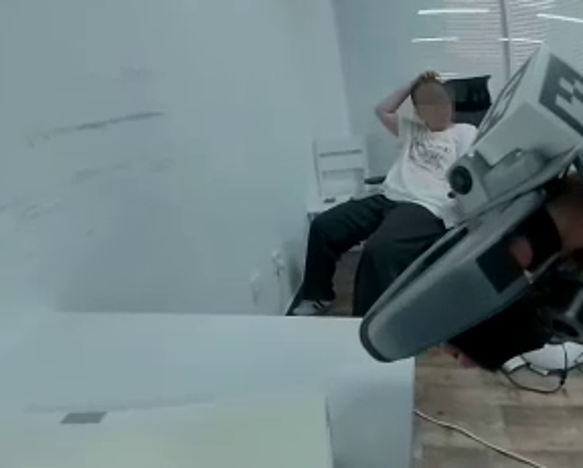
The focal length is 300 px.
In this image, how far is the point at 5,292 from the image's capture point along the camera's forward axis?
394 mm

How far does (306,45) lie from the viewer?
2.09 meters

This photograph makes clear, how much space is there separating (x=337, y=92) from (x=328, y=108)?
0.12 m

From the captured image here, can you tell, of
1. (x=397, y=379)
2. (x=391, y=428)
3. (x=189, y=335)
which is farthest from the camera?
(x=189, y=335)

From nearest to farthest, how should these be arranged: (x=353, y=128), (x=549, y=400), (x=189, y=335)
(x=189, y=335), (x=549, y=400), (x=353, y=128)

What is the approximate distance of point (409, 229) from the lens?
1224 mm

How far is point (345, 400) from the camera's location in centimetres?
21.7

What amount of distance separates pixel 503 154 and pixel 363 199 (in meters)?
1.39

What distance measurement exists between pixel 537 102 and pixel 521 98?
0.01 meters

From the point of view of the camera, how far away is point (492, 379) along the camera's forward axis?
3.213ft

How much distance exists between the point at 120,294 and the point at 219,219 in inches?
19.12

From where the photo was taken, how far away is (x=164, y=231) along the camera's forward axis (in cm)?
80.3

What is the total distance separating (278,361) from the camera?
272 mm

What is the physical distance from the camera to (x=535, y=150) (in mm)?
132

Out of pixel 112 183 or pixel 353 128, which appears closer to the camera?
pixel 112 183

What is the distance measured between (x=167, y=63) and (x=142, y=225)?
1.640 ft

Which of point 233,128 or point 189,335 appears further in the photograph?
point 233,128

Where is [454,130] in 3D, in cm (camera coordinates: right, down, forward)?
(75.4, -51.9, 139.9)

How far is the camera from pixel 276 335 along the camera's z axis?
1.023 feet

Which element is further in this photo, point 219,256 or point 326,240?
point 326,240

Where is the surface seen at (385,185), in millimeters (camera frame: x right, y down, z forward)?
(451, -246, 1501)

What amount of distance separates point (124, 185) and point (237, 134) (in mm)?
642

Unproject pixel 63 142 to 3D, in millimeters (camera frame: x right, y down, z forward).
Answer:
(-443, -207, 547)
